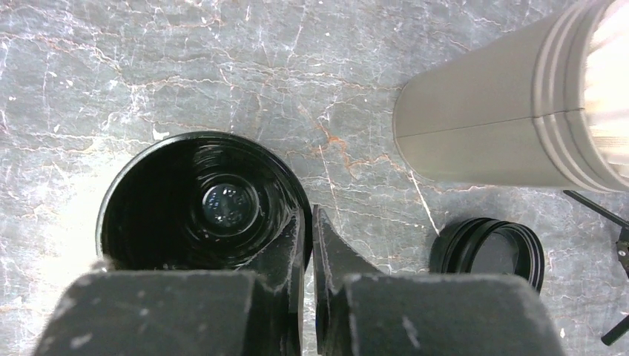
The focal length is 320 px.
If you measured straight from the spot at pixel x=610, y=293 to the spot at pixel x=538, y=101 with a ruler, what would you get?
0.365 meters
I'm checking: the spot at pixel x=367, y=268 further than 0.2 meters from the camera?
no
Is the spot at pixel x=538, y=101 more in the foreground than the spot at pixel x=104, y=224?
no
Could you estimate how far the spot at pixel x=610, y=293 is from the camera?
0.371 meters
